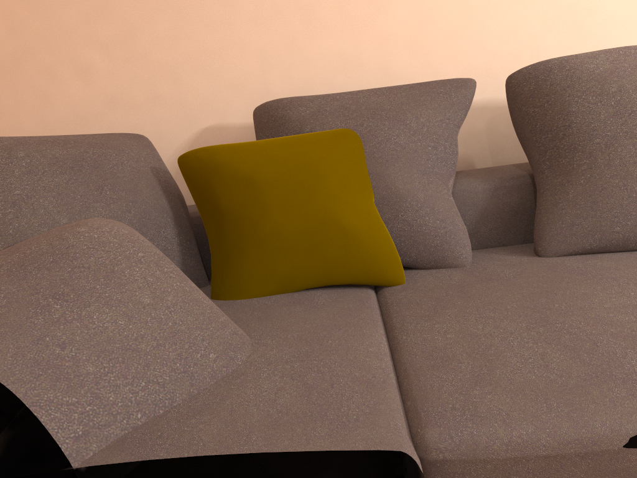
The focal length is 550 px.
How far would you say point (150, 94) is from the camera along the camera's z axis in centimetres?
215

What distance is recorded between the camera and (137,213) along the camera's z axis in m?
1.56

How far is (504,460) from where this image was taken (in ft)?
2.89

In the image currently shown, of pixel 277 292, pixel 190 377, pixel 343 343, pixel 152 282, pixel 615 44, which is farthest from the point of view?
pixel 615 44

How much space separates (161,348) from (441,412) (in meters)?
0.52

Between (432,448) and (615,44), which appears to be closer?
(432,448)

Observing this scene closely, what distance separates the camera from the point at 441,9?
205cm

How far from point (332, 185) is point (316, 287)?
297 mm

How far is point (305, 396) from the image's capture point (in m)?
1.02

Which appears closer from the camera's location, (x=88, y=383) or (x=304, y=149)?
(x=88, y=383)

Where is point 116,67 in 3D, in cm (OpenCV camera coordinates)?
(-78, -66, 212)

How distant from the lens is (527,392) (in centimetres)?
96

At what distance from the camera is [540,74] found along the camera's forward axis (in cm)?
166

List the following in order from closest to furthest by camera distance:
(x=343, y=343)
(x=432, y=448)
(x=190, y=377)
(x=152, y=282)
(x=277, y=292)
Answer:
(x=432, y=448) < (x=190, y=377) < (x=152, y=282) < (x=343, y=343) < (x=277, y=292)

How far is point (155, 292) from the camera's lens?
110 centimetres

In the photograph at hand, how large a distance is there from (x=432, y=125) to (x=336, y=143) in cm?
32

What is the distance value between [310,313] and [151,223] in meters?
0.56

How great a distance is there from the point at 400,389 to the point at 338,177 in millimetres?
696

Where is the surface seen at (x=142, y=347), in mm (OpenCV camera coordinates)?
(-325, 201, 1021)

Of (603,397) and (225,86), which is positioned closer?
(603,397)

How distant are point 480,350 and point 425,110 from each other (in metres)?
0.88

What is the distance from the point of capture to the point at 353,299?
1.49m

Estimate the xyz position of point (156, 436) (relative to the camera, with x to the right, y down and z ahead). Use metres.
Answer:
(-0.27, 0.33, 0.93)
